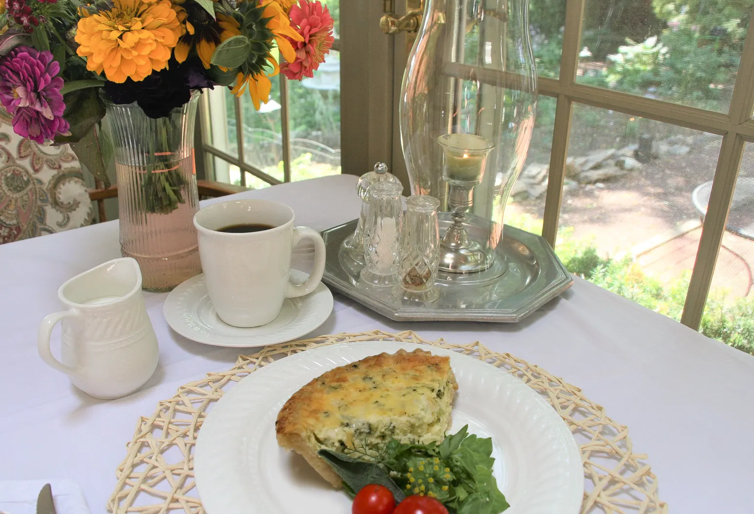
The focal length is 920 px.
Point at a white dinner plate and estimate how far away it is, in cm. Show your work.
Location: (299, 489)
Opposite edges: (197, 441), (571, 438)
Apparent span = sqrt((571 - 197)^2 + (441 - 438)^2) = 374 px
True span: about 27.5 cm
Distance from the camera = focal length * true span / apparent span = 920 * 27.5 / 374 = 67.6 cm
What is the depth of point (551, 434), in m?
0.686
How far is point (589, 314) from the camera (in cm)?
88.8
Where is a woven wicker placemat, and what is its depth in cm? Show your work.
Location: (190, 406)
Opposite edges: (134, 436), (627, 436)
Apparent span = 627 - 134 = 493 px
True span: about 36.9 cm
Distance from the camera = focal length * true span / apparent span = 920 * 36.9 / 493 = 68.9 cm
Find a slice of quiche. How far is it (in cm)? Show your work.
Location: (368, 407)
Opposite edges: (278, 435), (455, 381)
Apparent span = sqrt((455 - 278)^2 + (435 - 381)^2) = 185 px
True span: about 13.7 cm
Distance from the camera = focal length * true span / apparent span = 920 * 13.7 / 185 = 68.1 cm
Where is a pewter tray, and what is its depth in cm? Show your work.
Location: (455, 288)
Opposite edges: (322, 279), (571, 284)
Apparent span = sqrt((571 - 322)^2 + (284 - 279)^2) = 249 px
True span: about 24.6 cm
Distance from the camera = focal length * true span / apparent span = 920 * 24.6 / 249 = 90.9 cm
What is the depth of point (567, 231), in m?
1.195
